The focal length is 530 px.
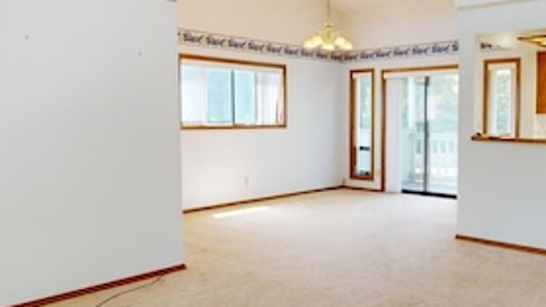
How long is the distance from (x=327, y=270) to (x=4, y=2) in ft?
9.15

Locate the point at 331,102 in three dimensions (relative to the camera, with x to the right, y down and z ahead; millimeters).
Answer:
(994, -823, 8533)

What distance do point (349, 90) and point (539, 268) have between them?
16.8 ft

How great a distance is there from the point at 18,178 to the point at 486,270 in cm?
331

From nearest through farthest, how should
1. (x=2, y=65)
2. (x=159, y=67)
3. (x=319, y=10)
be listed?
(x=2, y=65), (x=159, y=67), (x=319, y=10)

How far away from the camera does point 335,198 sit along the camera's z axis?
7685 millimetres

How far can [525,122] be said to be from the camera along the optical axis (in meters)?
6.79

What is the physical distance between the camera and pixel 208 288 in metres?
3.85

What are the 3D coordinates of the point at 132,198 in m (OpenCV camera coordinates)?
(-0.99, 0.33, 4.07)

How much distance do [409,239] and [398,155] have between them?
3200 millimetres

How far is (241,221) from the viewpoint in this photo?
619 centimetres

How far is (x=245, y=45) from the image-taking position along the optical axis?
731cm

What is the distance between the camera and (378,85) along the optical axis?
819cm

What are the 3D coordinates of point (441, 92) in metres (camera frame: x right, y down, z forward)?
(2.68, -0.96, 8.06)

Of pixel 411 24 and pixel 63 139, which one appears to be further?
pixel 411 24

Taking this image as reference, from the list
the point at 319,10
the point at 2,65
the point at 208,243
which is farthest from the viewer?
the point at 319,10

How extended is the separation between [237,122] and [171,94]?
3.29 m

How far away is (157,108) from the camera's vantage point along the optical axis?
13.6 feet

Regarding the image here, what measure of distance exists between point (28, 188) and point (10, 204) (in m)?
0.13

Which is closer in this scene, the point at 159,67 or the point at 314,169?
the point at 159,67

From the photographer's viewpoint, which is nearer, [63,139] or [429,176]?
[63,139]

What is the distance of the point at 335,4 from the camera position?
832cm

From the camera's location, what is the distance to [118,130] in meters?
3.97
